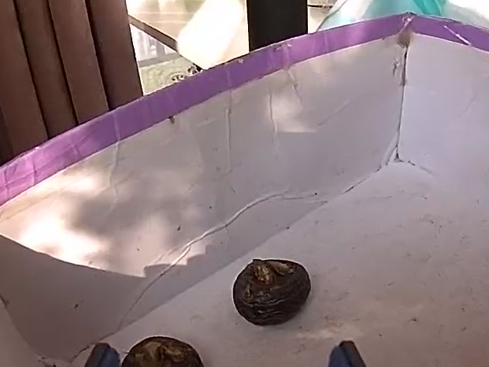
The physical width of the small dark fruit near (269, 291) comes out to 41 mm.
